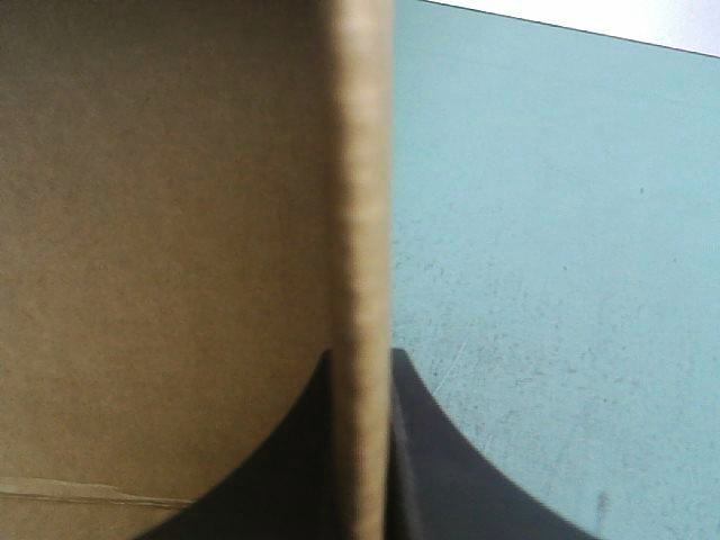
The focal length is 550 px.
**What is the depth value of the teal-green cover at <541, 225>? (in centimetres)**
40.4 cm

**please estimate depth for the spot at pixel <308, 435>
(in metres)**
0.084 m

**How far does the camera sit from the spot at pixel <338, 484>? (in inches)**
2.8 in

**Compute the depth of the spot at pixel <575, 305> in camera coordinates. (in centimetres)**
38.1 cm

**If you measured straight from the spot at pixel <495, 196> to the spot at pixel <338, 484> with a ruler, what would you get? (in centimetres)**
36.3 cm

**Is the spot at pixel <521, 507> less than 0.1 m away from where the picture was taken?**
Yes

